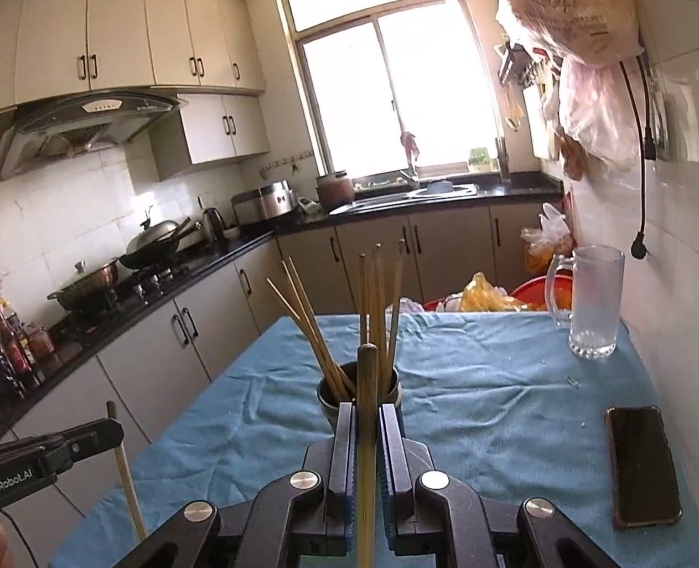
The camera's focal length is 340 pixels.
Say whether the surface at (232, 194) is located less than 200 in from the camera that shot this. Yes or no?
yes
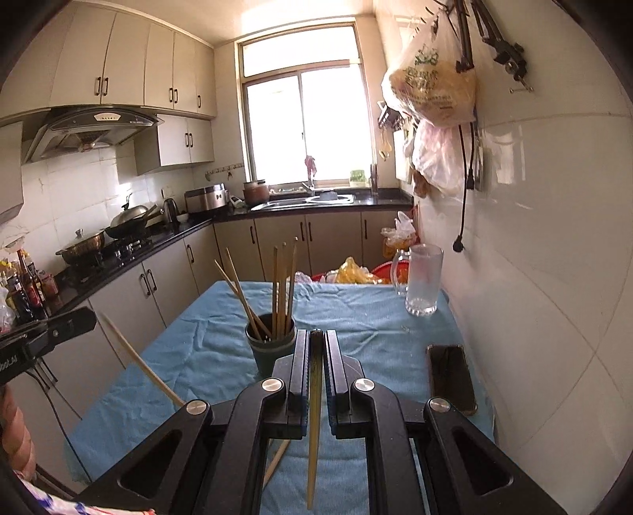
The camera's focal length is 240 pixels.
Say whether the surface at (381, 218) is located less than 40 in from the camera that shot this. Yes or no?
no
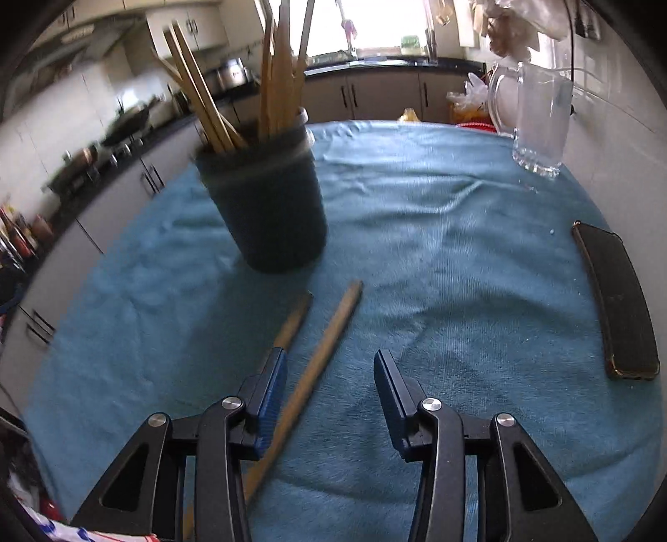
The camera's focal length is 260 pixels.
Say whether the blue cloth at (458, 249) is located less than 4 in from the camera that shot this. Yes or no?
no
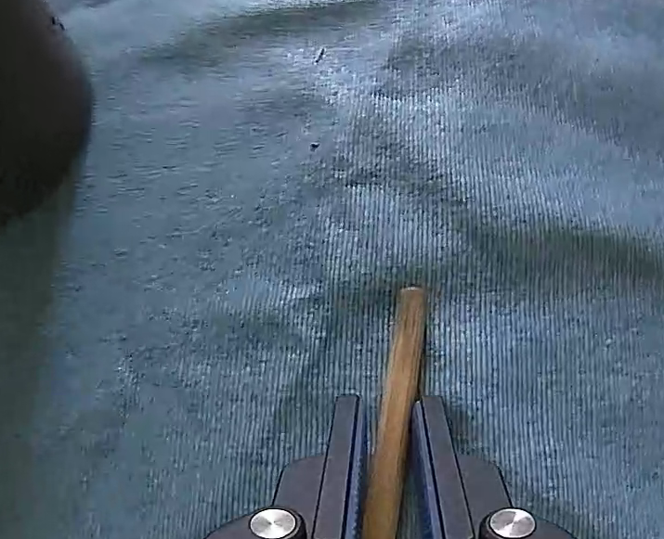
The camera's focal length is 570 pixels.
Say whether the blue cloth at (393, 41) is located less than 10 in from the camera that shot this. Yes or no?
yes
